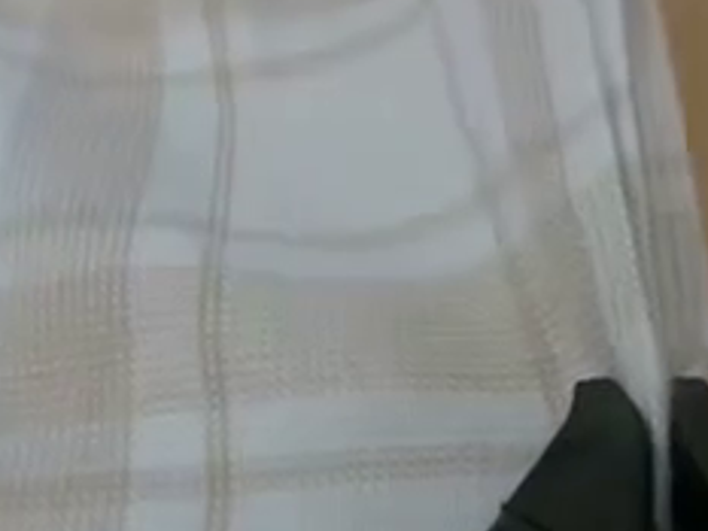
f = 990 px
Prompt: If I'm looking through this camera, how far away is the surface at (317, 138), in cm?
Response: 16.8 cm.

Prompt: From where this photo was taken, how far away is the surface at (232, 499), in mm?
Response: 147 mm.

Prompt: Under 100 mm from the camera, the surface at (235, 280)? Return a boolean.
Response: False

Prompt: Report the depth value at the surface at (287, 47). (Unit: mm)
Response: 174 mm.

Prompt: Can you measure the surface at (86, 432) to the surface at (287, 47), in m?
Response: 0.071 m.

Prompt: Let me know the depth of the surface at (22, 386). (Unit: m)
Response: 0.153 m.

